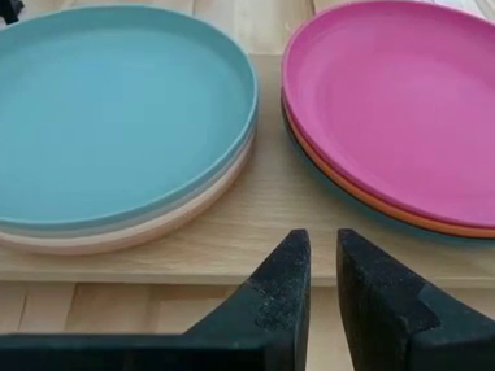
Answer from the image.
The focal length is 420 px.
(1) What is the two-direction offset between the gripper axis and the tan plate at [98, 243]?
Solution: Left by 9.9 cm / down by 4.4 cm
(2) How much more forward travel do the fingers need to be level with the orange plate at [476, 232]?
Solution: 8.2 cm
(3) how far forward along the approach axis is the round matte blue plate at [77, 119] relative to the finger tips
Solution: 15.7 cm
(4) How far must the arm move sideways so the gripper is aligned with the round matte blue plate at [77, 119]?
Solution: Left by 14.0 cm
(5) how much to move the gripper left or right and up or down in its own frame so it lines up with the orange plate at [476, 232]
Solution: Right by 7.9 cm / down by 4.2 cm
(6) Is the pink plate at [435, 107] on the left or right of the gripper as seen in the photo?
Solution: Right
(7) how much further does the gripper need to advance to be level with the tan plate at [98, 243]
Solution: 7.6 cm
